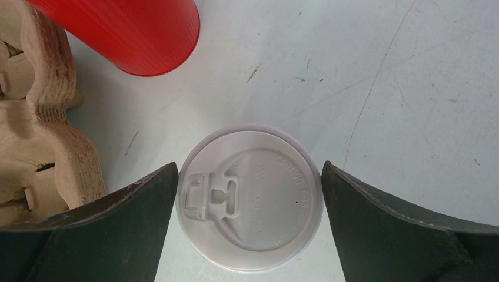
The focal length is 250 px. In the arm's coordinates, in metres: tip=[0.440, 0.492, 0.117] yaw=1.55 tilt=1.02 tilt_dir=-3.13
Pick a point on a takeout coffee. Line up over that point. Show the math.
Takeout coffee: at (250, 197)
Spot straight below the gripper: (249, 169)
Gap right in the image: about 0.000 m
Gap up in the image: about -0.015 m
Image right, in the arm's axes = (cos(yaw), sin(yaw)) = (cos(1.55), sin(1.55)) = (0.021, 1.000)
Image up, in the arm's axes = (-sin(yaw), cos(yaw)) = (-1.000, 0.021)
Move = gap right * image right + gap up * image up = 0.000 * (0.021, 1.000) + (-0.015) * (-1.000, 0.021) = (0.015, 0.000) m
Target = tip + move = (0.440, 0.492) + (0.015, 0.000) = (0.455, 0.492) m
Distance to move = sqrt(0.015^2 + 0.000^2) = 0.015 m
Lined up already (within 0.02 m)? 0.015 < 0.02, so yes
